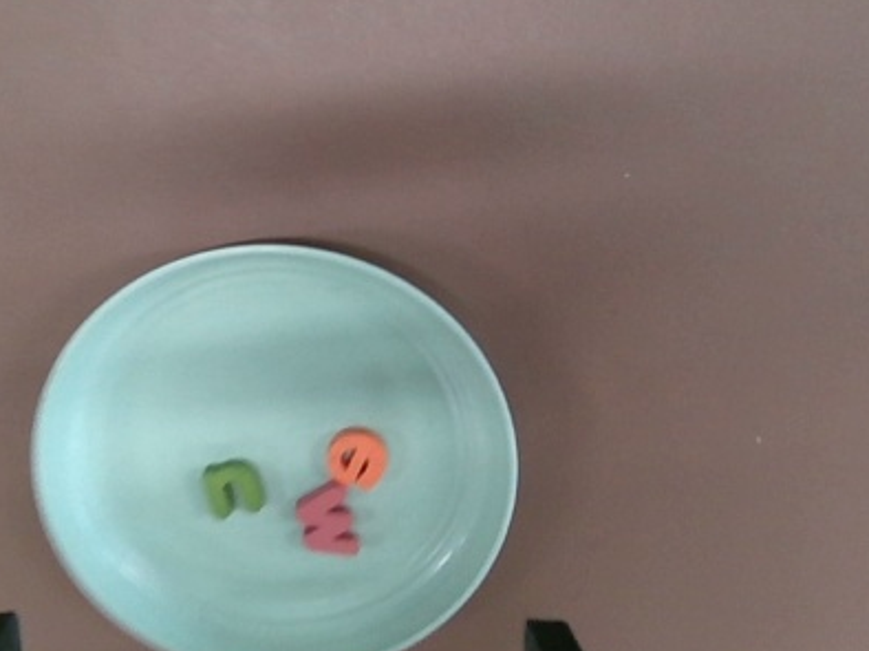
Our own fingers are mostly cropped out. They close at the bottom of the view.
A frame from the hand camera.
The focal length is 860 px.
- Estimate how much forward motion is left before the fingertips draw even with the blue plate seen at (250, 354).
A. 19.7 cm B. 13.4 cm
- A
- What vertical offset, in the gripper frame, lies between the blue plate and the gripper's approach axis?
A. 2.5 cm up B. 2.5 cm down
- A
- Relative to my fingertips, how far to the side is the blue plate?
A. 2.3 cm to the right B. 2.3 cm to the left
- B
